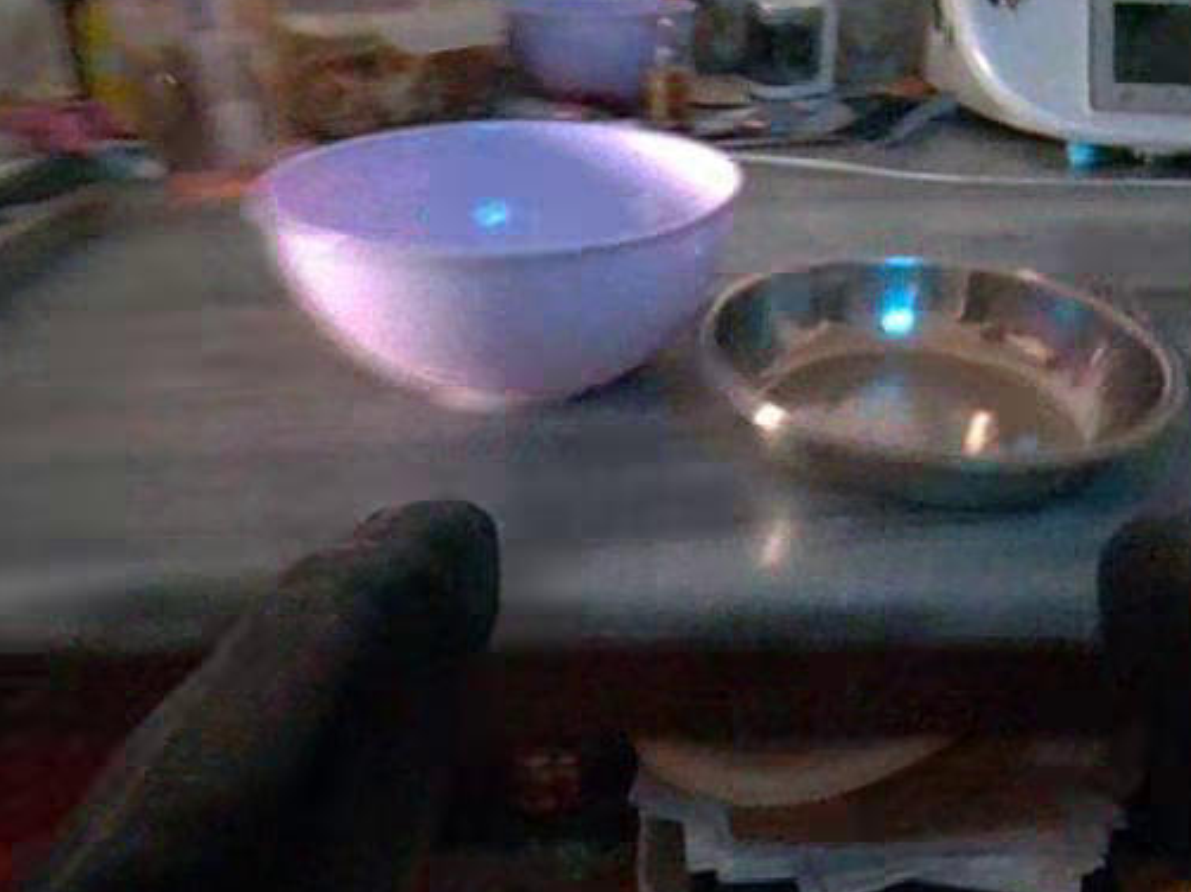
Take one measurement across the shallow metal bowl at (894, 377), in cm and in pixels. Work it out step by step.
Actual span: about 13.3 cm
Opposite edges: (700, 354), (1179, 411)
Apparent span = sqrt((1179 - 700)^2 + (411 - 354)^2) = 482 px
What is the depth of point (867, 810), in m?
0.690
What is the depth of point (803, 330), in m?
0.326
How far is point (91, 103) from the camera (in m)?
0.492
